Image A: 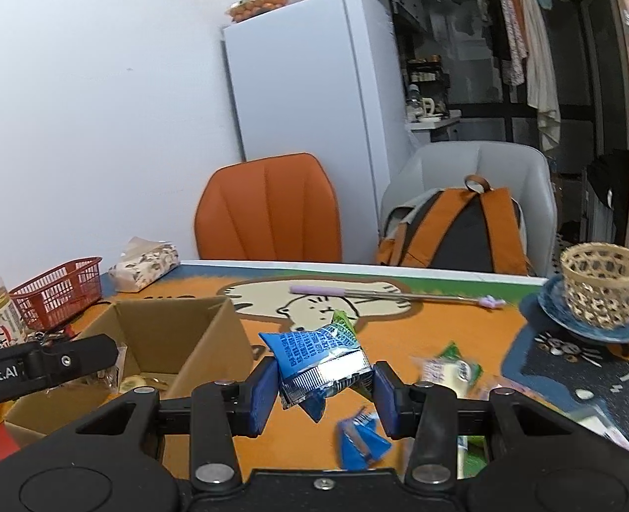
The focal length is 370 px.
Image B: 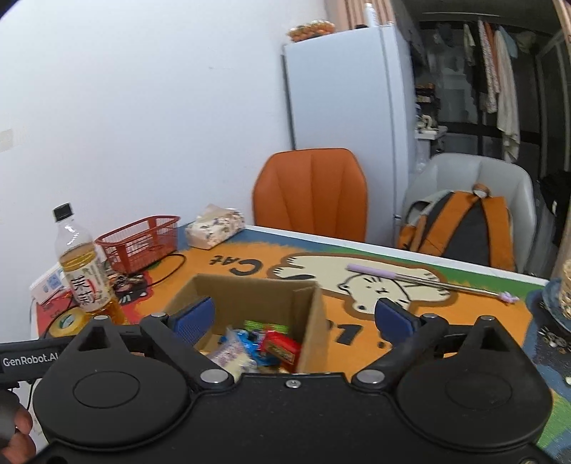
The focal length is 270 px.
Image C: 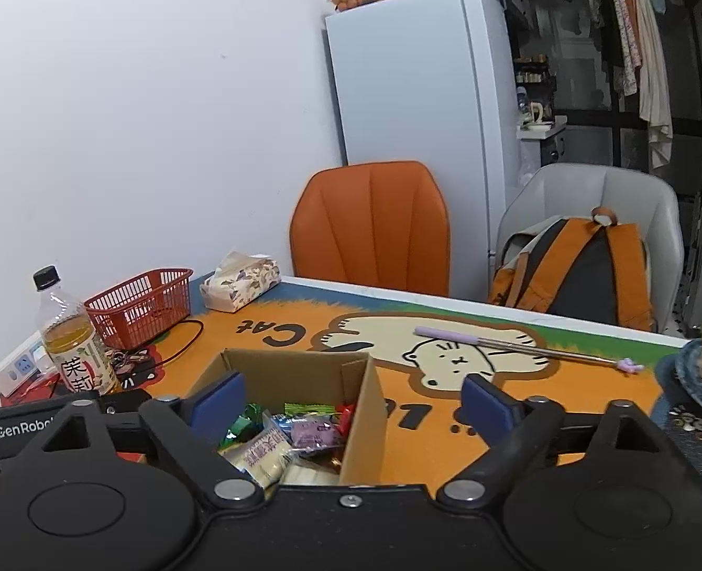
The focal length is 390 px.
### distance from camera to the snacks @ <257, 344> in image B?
~28.0 cm

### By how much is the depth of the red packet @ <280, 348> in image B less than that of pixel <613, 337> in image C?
18.4 cm

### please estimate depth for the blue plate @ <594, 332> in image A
~29.0 cm

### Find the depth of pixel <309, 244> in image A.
~117.1 cm

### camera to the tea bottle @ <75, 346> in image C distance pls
~34.0 cm

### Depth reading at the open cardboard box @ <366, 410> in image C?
~28.4 cm

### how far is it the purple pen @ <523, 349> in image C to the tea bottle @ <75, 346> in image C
~52.3 cm

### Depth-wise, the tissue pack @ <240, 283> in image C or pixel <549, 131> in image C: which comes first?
the tissue pack @ <240, 283> in image C

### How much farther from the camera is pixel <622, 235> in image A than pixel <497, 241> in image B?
67.9 cm

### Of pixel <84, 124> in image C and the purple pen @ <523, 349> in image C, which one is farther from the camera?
pixel <84, 124> in image C

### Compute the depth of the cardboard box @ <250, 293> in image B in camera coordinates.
~29.2 cm

